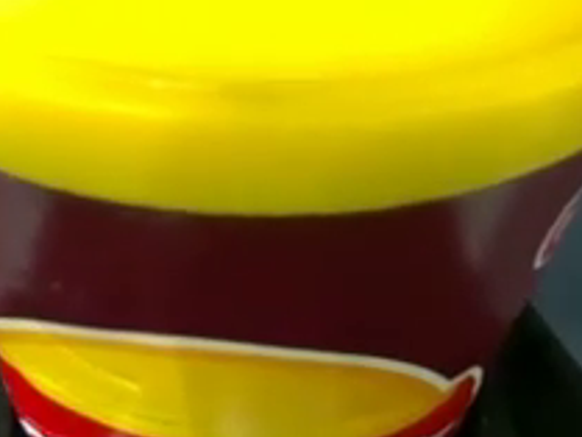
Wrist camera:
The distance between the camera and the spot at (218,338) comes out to 2.4 inches.
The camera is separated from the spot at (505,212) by 2.3 inches.
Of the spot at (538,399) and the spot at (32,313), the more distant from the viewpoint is the spot at (538,399).
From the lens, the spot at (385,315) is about 2.5 inches away.
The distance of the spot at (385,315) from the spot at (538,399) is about 1.5 inches.
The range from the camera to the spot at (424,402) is 3.0 inches.
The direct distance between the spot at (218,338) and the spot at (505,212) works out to 0.8 inches.
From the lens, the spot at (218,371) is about 2.6 inches away.
